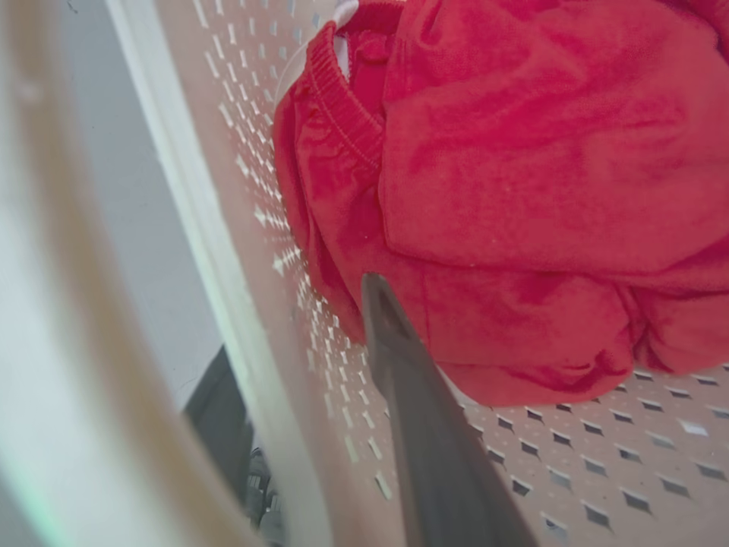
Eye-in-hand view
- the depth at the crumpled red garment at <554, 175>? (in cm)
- Around 20.1 cm
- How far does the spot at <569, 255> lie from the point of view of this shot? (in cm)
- Around 20.3 cm
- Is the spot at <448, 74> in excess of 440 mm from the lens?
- No
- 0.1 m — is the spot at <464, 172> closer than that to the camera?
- No
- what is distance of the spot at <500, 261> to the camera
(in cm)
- Around 20.7 cm
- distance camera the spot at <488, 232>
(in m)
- Around 0.204 m
